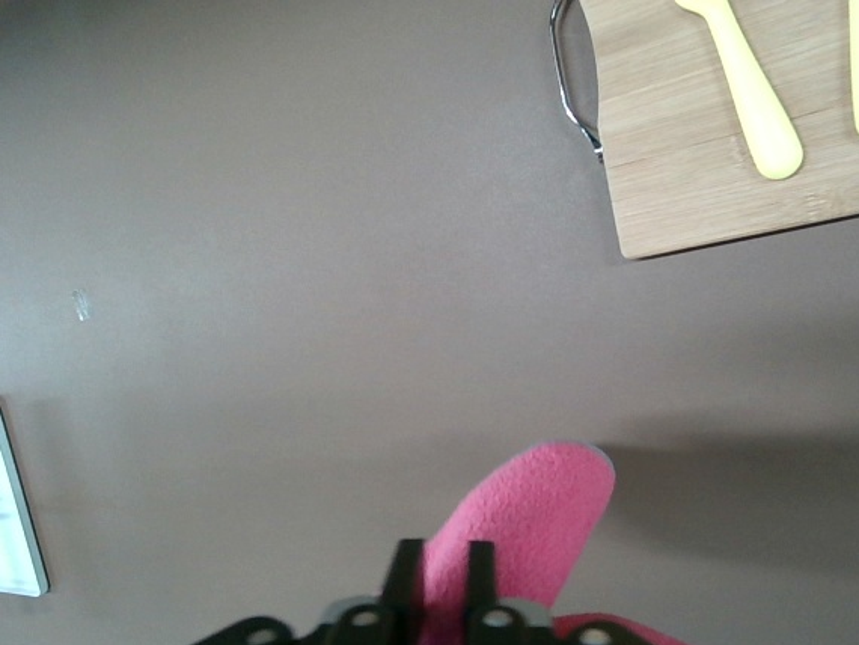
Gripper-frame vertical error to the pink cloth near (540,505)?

Up: 14 millimetres

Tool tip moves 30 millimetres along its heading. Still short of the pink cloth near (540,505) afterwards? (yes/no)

No

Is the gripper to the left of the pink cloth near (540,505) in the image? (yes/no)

Yes

